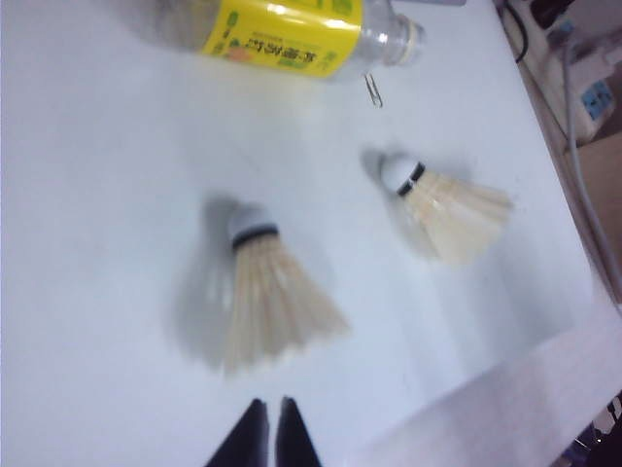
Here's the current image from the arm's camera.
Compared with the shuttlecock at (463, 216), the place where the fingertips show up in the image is lower.
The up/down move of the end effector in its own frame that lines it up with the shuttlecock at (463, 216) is 2 inches down.
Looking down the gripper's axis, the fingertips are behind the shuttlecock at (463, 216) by 8 inches.
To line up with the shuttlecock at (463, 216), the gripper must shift right.
